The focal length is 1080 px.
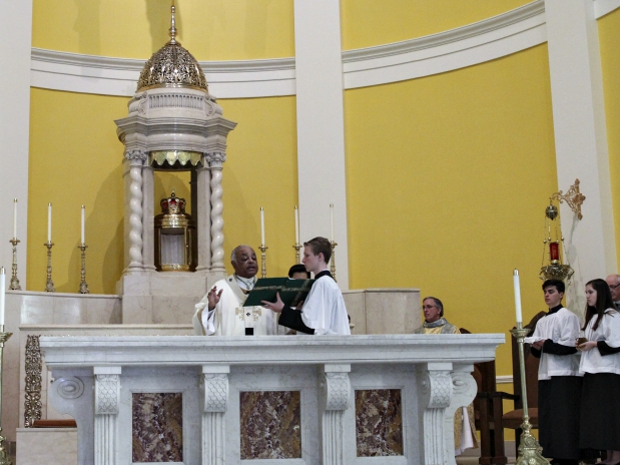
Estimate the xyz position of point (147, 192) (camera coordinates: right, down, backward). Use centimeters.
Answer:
(-179, -43, -1183)

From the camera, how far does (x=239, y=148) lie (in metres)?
13.5

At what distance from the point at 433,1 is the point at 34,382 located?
659 cm

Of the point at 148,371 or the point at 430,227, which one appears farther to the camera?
the point at 430,227

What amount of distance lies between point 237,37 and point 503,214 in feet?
13.7

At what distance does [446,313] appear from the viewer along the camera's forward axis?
12506 mm

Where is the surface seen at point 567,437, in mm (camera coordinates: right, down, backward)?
(2053, 1634, -8777)

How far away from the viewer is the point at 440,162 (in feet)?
41.9

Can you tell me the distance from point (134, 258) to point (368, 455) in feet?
17.6

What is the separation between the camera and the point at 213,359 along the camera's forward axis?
6.39 m

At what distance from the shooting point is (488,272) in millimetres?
12260

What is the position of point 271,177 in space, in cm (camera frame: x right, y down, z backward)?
(-47, -68, -1340)

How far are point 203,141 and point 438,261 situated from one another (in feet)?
10.1

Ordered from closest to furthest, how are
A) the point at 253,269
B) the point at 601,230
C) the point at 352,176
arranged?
the point at 253,269 → the point at 601,230 → the point at 352,176

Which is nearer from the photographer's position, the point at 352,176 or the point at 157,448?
the point at 157,448

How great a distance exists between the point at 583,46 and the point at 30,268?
6660 millimetres

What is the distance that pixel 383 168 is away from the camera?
1310cm

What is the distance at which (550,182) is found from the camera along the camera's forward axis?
1190cm

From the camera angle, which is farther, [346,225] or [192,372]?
[346,225]

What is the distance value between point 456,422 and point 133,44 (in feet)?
21.0

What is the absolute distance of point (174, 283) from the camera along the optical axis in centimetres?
1163

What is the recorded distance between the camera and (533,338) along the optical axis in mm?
8988

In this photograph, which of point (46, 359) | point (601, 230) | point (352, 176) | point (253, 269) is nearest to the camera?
point (46, 359)
